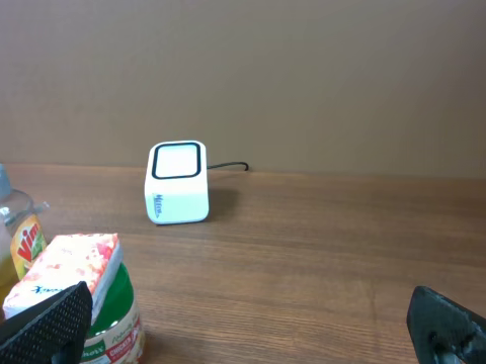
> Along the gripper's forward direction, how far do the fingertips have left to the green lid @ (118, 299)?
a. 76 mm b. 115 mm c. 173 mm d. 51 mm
b
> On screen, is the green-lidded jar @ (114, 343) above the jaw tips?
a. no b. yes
a
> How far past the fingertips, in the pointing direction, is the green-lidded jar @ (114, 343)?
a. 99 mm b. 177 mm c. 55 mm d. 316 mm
a
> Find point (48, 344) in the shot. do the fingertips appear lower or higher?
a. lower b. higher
b
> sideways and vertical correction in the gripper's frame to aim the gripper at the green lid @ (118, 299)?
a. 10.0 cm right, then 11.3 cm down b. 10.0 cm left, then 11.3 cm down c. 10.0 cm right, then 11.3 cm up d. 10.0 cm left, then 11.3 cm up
b
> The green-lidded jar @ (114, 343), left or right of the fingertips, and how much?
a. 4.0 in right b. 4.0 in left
b
